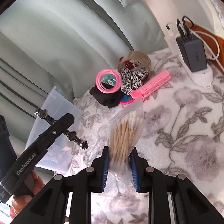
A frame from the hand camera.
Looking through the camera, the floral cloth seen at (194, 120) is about 14 centimetres away.
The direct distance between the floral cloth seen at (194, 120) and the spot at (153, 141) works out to 8 centimetres.
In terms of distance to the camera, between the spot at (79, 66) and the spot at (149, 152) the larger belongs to the spot at (79, 66).
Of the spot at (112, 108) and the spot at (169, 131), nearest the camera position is the spot at (169, 131).
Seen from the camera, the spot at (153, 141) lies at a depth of 17 centimetres.
